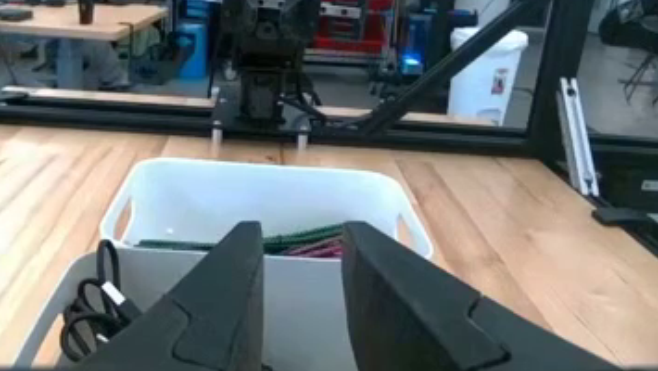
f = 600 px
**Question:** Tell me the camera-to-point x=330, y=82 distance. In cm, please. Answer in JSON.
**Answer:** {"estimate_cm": 403}

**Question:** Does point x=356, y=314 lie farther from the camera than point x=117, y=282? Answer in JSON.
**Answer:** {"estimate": false}

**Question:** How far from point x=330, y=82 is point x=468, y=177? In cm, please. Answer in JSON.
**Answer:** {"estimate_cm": 339}

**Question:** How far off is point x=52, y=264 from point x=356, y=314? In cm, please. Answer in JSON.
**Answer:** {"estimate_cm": 40}

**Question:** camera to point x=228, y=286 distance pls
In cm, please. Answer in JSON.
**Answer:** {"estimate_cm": 8}

